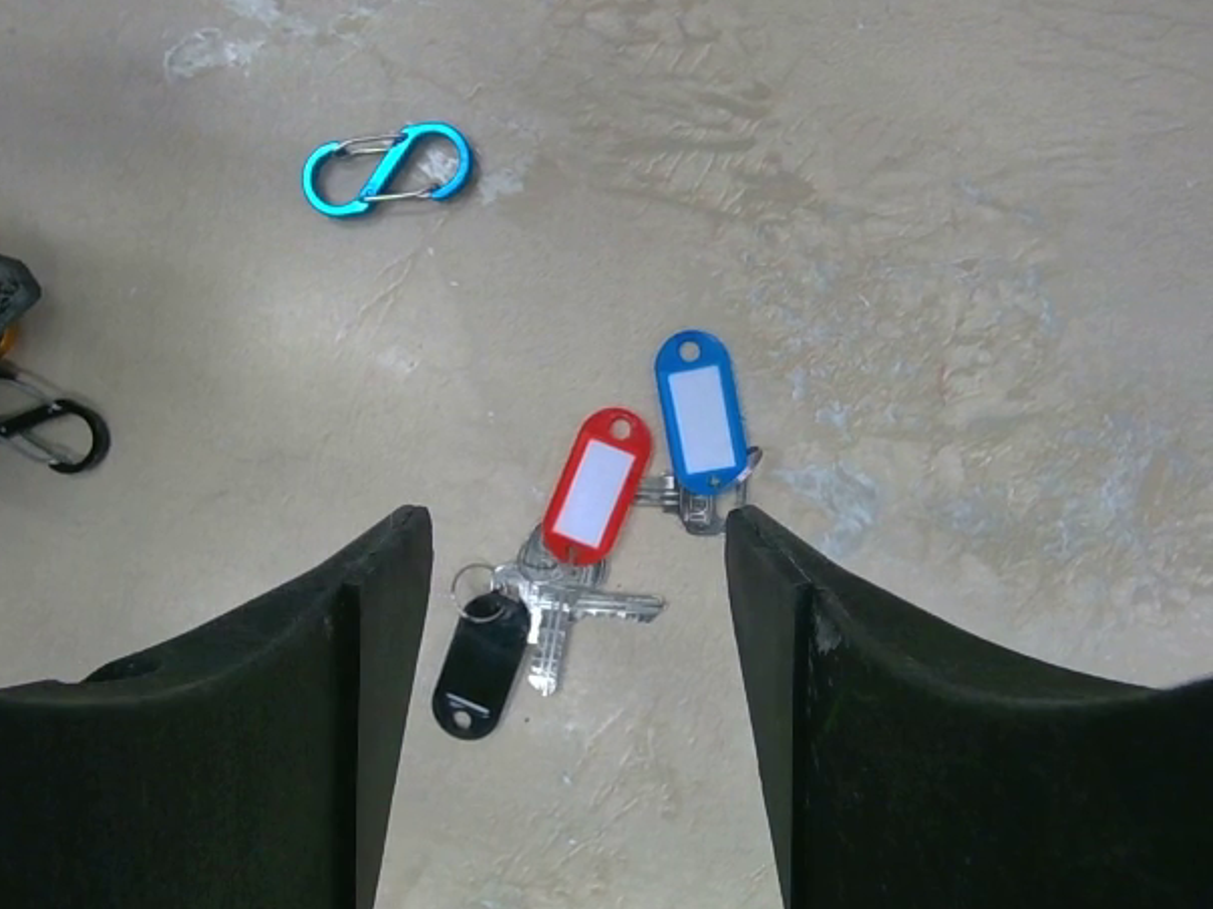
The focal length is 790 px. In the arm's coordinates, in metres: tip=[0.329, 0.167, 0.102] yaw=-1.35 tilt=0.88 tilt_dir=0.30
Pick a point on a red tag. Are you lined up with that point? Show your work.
Red tag: at (606, 461)
Where the gripper would land if it went straight down: (609, 490)
Offset right in the image ≈ -0.001 m
Offset up in the image ≈ 0.008 m
Image right, in the arm's axes = (cos(yaw), sin(yaw)) = (cos(-1.35), sin(-1.35)) = (0.219, -0.976)
Image up, in the arm's axes = (-sin(yaw), cos(yaw)) = (0.976, 0.219)
Move = offset right * image right + offset up * image up = -0.001 * (0.219, -0.976) + 0.008 * (0.976, 0.219) = (0.008, 0.003) m
New position = tip + move = (0.329, 0.167) + (0.008, 0.003) = (0.337, 0.170) m
Length of the move = sqrt(0.008^2 + 0.003^2) = 0.009 m
Lined up (within 0.02 m)? 0.009 < 0.02, so yes
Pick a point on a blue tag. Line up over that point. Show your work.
Blue tag: at (692, 365)
Where the gripper would land if it went straight down: (609, 490)
Offset right in the image ≈ 0.025 m
Offset up in the image ≈ 0.037 m
Image right, in the arm's axes = (cos(yaw), sin(yaw)) = (cos(-1.35), sin(-1.35)) = (0.219, -0.976)
Image up, in the arm's axes = (-sin(yaw), cos(yaw)) = (0.976, 0.219)
Move = offset right * image right + offset up * image up = 0.025 * (0.219, -0.976) + 0.037 * (0.976, 0.219) = (0.042, -0.016) m
New position = tip + move = (0.329, 0.167) + (0.042, -0.016) = (0.371, 0.151) m
Length of the move = sqrt(0.042^2 + (-0.016)^2) = 0.045 m
Lined up already (within 0.02 m)? 0.045 >= 0.02, so no
